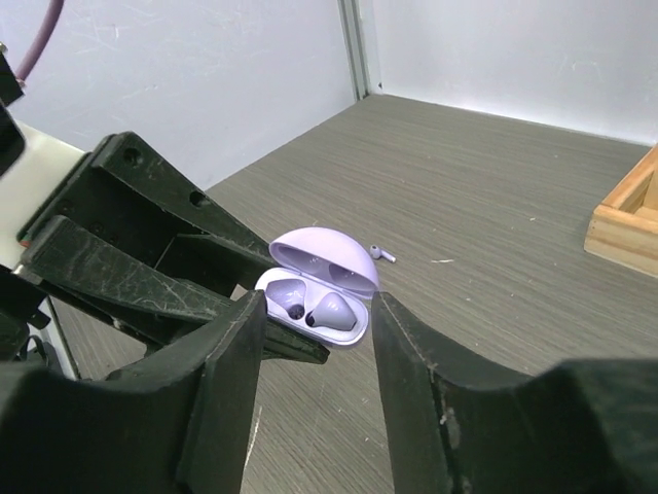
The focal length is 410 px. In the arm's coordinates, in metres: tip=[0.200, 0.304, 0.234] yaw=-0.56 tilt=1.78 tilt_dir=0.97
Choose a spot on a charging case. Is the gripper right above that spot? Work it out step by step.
Charging case: at (319, 256)
Spot straight below the gripper: (324, 320)
Offset right in the picture ≈ 0.002 m
Offset up in the picture ≈ 0.014 m
Picture right, in the arm's axes = (cos(yaw), sin(yaw)) = (cos(-0.56), sin(-0.56)) = (0.847, -0.531)
Picture up, in the arm's axes = (-sin(yaw), cos(yaw)) = (0.531, 0.847)
Move = offset right × picture right + offset up × picture up = 0.002 × (0.847, -0.531) + 0.014 × (0.531, 0.847) = (0.009, 0.011) m
Goal = tip + move = (0.200, 0.304) + (0.009, 0.011) = (0.209, 0.315) m
Length of the move = √(0.009² + 0.011²) = 0.014 m
Lined up (within 0.02 m)? 0.014 < 0.02, so yes
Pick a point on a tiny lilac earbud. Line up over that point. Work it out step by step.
Tiny lilac earbud: at (380, 252)
Spot straight below the gripper: (324, 320)
Offset right in the picture ≈ 0.027 m
Offset up in the picture ≈ 0.267 m
Picture right, in the arm's axes = (cos(yaw), sin(yaw)) = (cos(-0.56), sin(-0.56)) = (0.847, -0.531)
Picture up, in the arm's axes = (-sin(yaw), cos(yaw)) = (0.531, 0.847)
Move = offset right × picture right + offset up × picture up = 0.027 × (0.847, -0.531) + 0.267 × (0.531, 0.847) = (0.165, 0.212) m
Goal = tip + move = (0.200, 0.304) + (0.165, 0.212) = (0.365, 0.516) m
Length of the move = √(0.165² + 0.212²) = 0.269 m
Lined up to begin with (within 0.02 m)? 0.269 ≥ 0.02, so no
